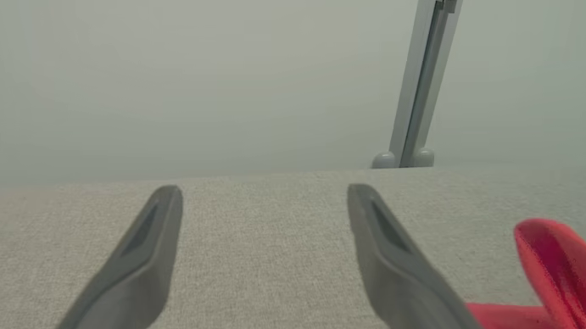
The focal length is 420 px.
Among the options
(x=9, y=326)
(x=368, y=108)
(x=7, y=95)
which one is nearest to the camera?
(x=9, y=326)

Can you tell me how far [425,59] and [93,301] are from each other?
2.289 ft

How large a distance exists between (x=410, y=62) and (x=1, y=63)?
603 millimetres

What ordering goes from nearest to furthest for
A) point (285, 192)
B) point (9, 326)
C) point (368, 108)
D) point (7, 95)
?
point (9, 326), point (285, 192), point (7, 95), point (368, 108)

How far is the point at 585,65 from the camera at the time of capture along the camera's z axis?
2.434ft

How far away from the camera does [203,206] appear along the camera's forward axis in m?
0.33

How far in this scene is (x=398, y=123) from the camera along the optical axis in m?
0.72

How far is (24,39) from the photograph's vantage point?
531 mm

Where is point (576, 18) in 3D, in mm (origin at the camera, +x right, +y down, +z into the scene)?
(469, -243, 697)

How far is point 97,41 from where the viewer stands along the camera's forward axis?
554mm

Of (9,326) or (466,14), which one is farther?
(466,14)

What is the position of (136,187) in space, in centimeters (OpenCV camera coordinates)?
(-13.7, 2.0, 35.6)

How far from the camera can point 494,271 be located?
10.78 inches

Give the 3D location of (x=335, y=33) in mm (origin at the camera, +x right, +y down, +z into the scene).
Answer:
(63, -196, 625)

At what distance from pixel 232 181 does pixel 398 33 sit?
411 millimetres

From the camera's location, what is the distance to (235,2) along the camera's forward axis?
57.3cm

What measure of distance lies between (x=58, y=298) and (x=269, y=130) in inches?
18.54

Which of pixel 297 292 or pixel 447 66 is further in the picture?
pixel 447 66

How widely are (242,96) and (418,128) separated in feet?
1.04

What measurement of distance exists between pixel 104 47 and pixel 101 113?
0.322 ft

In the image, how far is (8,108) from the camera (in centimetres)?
56.4

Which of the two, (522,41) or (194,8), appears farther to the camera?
(522,41)

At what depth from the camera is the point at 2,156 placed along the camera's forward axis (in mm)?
592
